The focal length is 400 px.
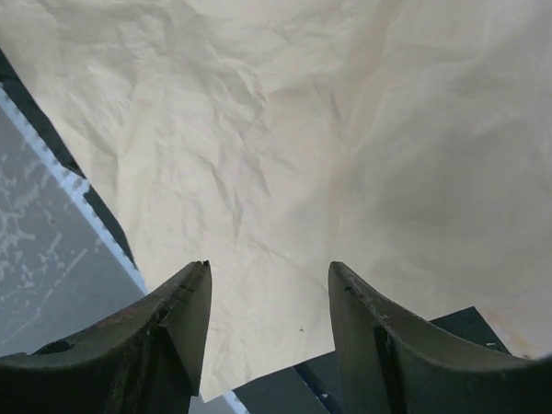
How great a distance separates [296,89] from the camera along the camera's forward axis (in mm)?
182

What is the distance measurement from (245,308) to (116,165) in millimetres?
108

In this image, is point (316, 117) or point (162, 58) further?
point (162, 58)

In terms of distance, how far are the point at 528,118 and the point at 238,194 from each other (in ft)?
0.429

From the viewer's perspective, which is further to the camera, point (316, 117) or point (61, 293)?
point (61, 293)

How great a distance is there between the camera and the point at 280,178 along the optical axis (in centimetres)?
19.5

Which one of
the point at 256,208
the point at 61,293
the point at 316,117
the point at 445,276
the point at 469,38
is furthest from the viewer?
the point at 61,293

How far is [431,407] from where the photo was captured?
0.169ft

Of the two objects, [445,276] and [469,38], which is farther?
[445,276]

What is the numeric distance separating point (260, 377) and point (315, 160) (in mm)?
141

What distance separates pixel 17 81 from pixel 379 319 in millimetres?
274

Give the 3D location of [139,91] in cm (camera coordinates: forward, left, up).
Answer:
(21.2, 7.3, 6.1)

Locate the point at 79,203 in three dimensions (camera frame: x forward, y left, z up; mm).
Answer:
(264, 131, 2)

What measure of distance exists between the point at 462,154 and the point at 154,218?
16.2 cm

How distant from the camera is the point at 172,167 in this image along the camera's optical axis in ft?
0.709

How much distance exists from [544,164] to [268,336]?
0.497ft

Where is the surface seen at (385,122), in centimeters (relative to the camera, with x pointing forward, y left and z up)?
(15.7, -4.3, 3.3)

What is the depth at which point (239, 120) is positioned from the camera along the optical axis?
0.652ft

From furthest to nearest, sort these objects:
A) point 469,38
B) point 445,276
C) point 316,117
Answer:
point 316,117, point 445,276, point 469,38

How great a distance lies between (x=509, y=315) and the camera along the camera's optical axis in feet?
0.579

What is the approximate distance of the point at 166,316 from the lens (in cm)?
9.1

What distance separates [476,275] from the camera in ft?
0.488

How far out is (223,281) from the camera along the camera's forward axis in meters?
0.219
